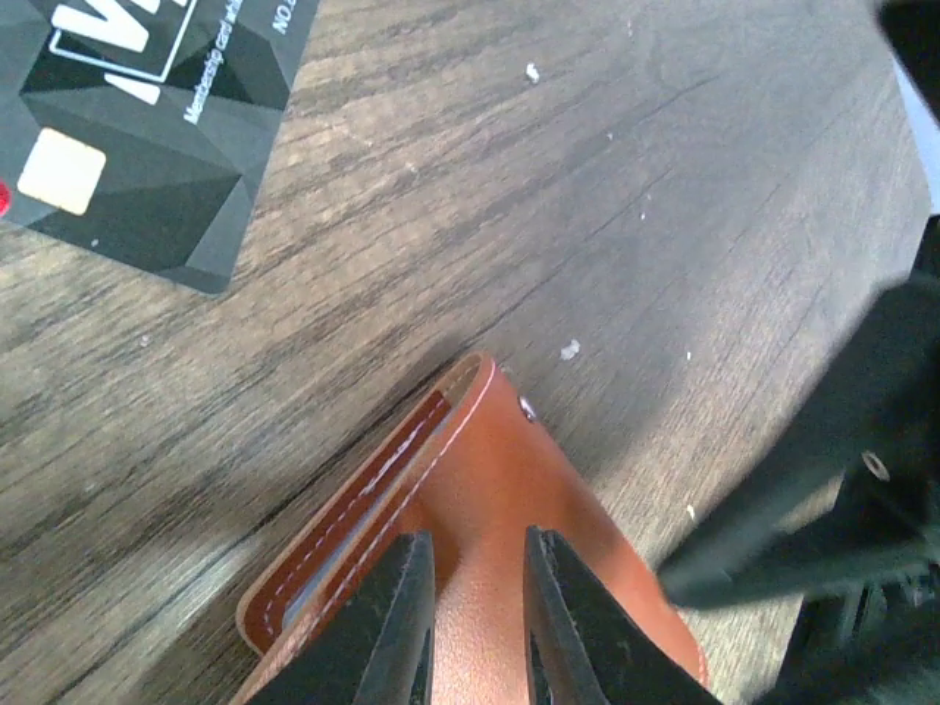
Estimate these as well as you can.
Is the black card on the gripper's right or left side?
Left
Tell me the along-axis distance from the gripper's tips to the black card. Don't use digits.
Three centimetres
